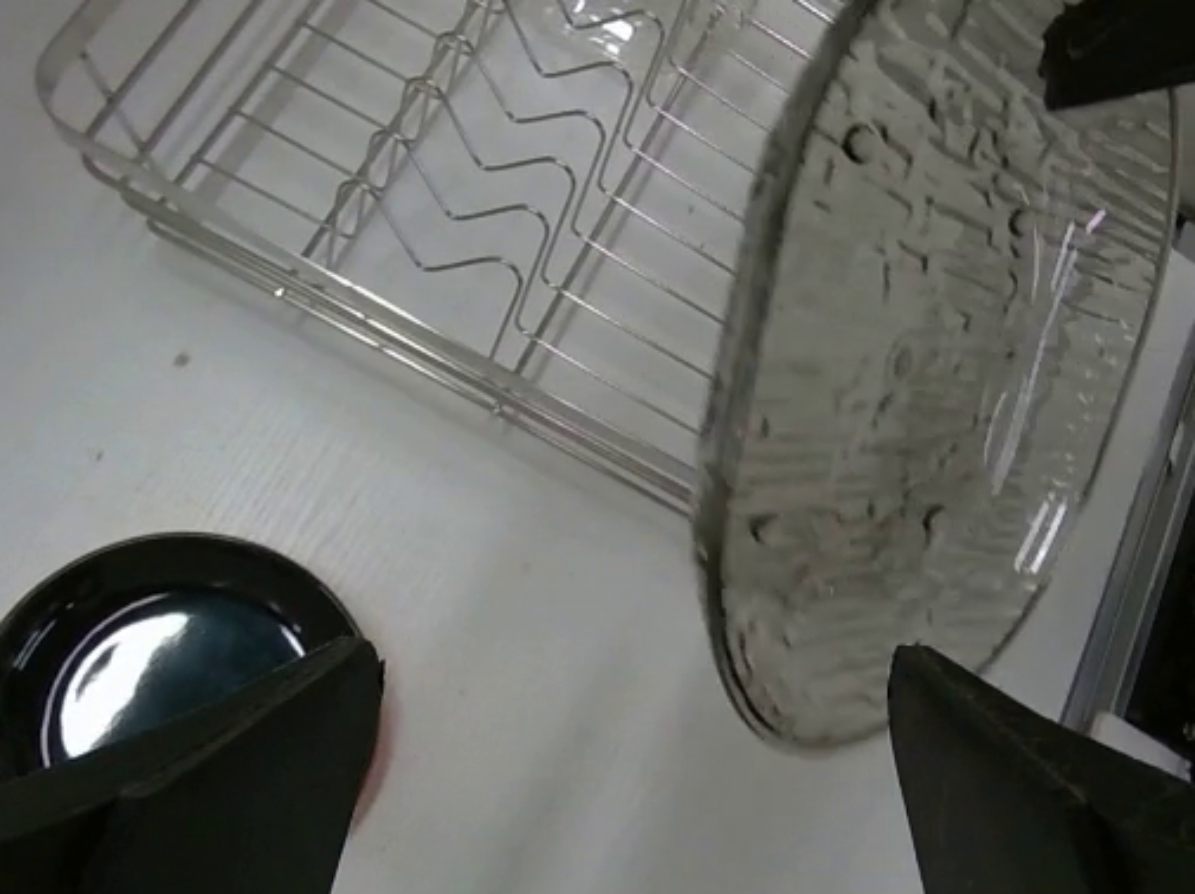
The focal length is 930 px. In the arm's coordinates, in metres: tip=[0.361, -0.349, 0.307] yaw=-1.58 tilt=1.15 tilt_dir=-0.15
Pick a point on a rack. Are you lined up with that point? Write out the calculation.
Rack: pixel (396, 197)
Spot straight below the gripper: (461, 743)
Error right in the picture ≈ -0.049 m
Error up in the picture ≈ 0.266 m
Picture right, in the arm's axes = (cos(yaw), sin(yaw)) = (cos(-1.58), sin(-1.58)) = (-0.009, -1.000)
Picture up, in the arm's axes = (-sin(yaw), cos(yaw)) = (1.000, -0.009)
Move = error right × picture right + error up × picture up = -0.049 × (-0.009, -1.000) + 0.266 × (1.000, -0.009) = (0.266, 0.047) m
Goal = tip + move = (0.361, -0.349) + (0.266, 0.047) = (0.627, -0.302) m
Distance to move = √(0.266² + 0.047²) = 0.270 m
Lined up (within 0.02 m)? 0.270 ≥ 0.02, so no
